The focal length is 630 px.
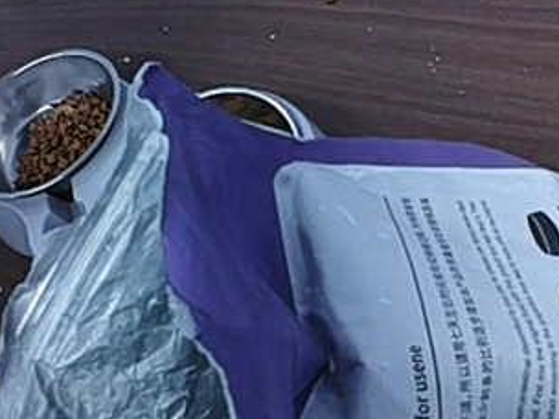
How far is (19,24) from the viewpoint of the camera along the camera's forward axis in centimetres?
64.2

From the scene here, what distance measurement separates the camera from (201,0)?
0.58m

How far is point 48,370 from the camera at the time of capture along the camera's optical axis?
0.15 metres

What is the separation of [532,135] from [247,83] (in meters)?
0.23

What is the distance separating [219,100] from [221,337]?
327 mm

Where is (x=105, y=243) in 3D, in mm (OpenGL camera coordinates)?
(-45, -9, -156)

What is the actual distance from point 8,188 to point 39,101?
80mm

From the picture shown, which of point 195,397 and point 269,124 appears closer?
point 195,397

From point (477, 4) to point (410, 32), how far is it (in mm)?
67

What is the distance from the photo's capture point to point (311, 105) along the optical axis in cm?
46.9

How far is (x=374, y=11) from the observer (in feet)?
1.68

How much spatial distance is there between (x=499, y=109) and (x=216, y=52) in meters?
0.24

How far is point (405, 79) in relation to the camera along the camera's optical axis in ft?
1.52

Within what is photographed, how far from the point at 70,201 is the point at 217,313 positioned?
0.33 m

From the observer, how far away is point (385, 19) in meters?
0.51

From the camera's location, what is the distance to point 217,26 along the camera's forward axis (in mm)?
550

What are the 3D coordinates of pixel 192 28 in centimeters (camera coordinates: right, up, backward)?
(-8.1, 16.6, -55.6)

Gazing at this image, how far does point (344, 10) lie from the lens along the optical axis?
524mm

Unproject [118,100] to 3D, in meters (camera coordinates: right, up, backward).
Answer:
(-0.114, 0.077, -0.426)
